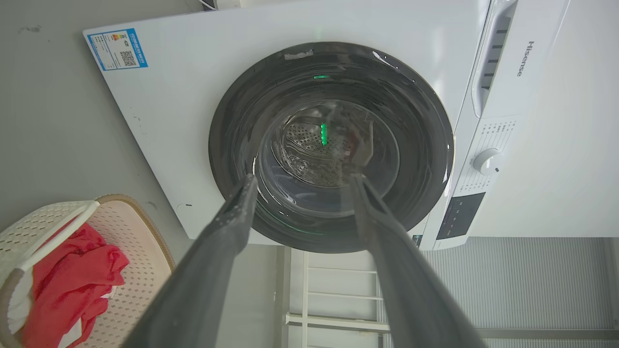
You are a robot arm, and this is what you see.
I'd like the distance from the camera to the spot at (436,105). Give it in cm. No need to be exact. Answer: 40 cm
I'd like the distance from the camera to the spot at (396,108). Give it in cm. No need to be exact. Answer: 42 cm
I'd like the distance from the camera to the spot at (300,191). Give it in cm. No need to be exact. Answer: 61 cm
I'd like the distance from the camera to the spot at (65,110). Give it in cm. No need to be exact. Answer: 43 cm
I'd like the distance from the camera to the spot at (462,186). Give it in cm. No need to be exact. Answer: 53 cm
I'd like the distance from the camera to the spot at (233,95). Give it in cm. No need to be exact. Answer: 43 cm
